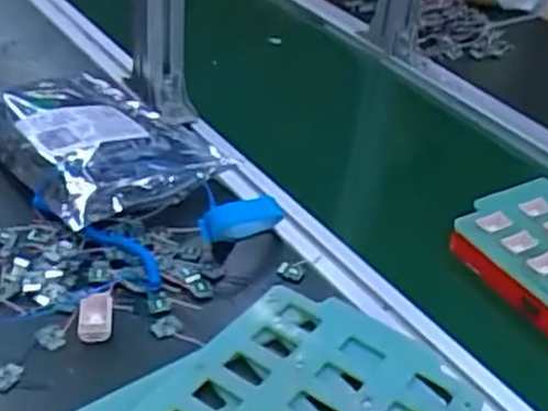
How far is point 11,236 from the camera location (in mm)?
626

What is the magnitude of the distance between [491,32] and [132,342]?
73.4 cm

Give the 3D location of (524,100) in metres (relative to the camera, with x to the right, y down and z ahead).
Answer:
(0.464, -0.194, 1.374)

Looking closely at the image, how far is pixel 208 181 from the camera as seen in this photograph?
696 mm

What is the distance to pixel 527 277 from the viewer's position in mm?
629

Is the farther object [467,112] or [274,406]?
[467,112]

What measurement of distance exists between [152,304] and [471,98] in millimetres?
595

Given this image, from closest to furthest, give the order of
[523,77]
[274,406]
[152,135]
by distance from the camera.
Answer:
[274,406] < [152,135] < [523,77]

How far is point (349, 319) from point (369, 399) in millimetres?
75

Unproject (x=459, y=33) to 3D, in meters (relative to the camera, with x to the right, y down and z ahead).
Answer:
(0.259, -0.240, 1.040)

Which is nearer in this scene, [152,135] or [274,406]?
[274,406]

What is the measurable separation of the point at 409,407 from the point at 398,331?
0.063 metres

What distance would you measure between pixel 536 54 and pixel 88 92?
854 millimetres

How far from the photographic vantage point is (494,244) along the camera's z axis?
0.663 meters

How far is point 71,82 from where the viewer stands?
0.863 m

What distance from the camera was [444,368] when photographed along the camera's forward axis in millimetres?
532

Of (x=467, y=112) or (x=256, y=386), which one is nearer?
(x=256, y=386)

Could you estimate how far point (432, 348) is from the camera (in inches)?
21.40

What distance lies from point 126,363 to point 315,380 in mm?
131

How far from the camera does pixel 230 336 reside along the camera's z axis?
1.804ft

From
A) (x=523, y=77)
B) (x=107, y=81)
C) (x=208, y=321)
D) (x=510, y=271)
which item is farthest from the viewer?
(x=523, y=77)

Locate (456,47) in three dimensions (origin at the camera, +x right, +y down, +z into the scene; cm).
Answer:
(25.0, -21.6, 102.2)

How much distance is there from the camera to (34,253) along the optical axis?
607 mm
